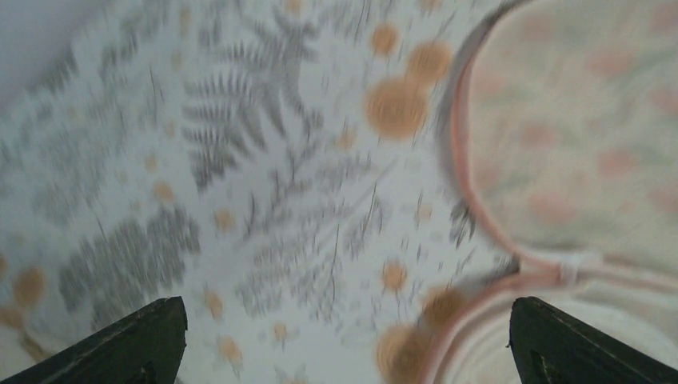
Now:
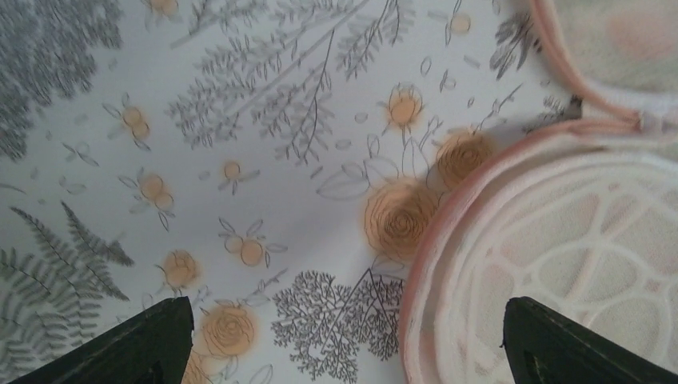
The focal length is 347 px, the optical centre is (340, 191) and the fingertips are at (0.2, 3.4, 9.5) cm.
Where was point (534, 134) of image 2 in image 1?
[490, 285]
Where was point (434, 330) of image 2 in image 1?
out of view
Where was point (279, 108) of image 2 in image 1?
[308, 283]
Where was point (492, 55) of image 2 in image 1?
[451, 229]
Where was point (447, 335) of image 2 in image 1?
out of view
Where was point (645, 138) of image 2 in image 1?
[566, 286]
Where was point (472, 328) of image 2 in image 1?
out of view
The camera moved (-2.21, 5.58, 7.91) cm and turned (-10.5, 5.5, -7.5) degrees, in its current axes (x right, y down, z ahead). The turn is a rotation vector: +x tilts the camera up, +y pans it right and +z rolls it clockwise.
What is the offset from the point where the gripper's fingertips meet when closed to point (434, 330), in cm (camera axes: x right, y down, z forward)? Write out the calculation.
Same point in image 1: out of view, so can't triangulate
Estimated depth: about 14.2 cm
Right of the camera = (x - centre x) * depth / focal length = (434 - 340) * 14.2 / 347 = 3.8 cm
Down from the camera = (y - centre y) * depth / focal length = (330 - 191) * 14.2 / 347 = 5.7 cm
Offset = (right, down, depth) - fingertips = (3.8, 5.7, 14.2) - (0.2, 3.4, 9.5) = (3.6, 2.3, 4.7) cm
Is that point where the fingertips would close? no
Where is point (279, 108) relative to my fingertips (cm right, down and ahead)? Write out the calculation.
Same point in image 1: (308, 283)
Lens distortion: small
Without the rotation = (308, 283) rotated by (10.5, -5.5, 7.5) degrees = (268, 211)
Parallax in y = 211 - 108 = 103 px
Pixels from centre = 211 - 191 = 20 px
Depth = (focal length * move down - pixels from centre * move ahead) / parallax = (347 * 5.58 - 20 * 7.91) / 103 = (1936.26 - 158.2) / 103 = 1778.06 / 103 = 17.3 cm
Right of the camera = (x - centre x) * depth / focal length = (279 - 340) * 17.3 / 347 = -3.0 cm
Down from the camera = (y - centre y) * depth / focal length = (108 - 191) * 17.3 / 347 = -4.1 cm
Offset = (right, down, depth) - fingertips = (-3.0, -4.1, 17.3) - (0.2, 3.4, 9.5) = (-3.2, -7.5, 7.8) cm
Is that point where the fingertips would close? no
